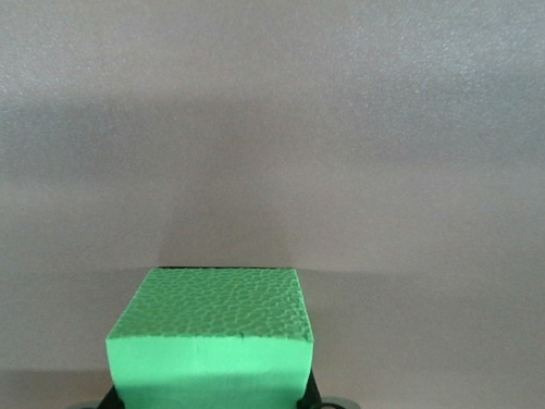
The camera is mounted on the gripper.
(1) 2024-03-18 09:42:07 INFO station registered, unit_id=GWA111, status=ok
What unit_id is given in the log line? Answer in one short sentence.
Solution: The unit_id is GWA111.
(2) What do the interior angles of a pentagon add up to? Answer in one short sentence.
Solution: They add up to 540 degrees.
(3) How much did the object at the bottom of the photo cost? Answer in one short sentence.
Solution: I can't tell its price from the photo.
(4) From the camera's point of view, which is nearer: the point at (187, 366) or the point at (257, 153)?
Solution: the point at (187, 366)
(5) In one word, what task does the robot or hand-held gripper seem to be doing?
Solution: Grasping
(6) How far is it from the point at (231, 302) over to the green block located at (212, 377)? Roughly is fine.
Solution: 1 inch
(7) Please report the distance between the lens and the point at (181, 190). Roughly is fine.
Solution: 7 inches
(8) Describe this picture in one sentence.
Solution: A green block with a bumpy top face sits at the bottom of the view, with black parts beside it, in front of a plain greyish-brown surface.
